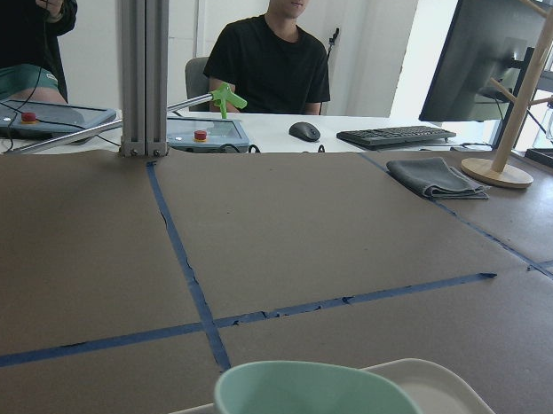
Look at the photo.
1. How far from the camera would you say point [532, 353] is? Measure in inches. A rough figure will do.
Somewhere near 14 inches.
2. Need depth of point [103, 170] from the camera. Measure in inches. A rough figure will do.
It's roughly 22 inches from the lens.
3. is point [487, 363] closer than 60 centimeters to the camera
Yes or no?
yes
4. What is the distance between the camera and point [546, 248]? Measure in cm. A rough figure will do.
54 centimeters or so.
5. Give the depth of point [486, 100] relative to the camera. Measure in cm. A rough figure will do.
It's 111 centimeters away.
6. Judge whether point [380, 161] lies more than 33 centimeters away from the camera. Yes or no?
yes
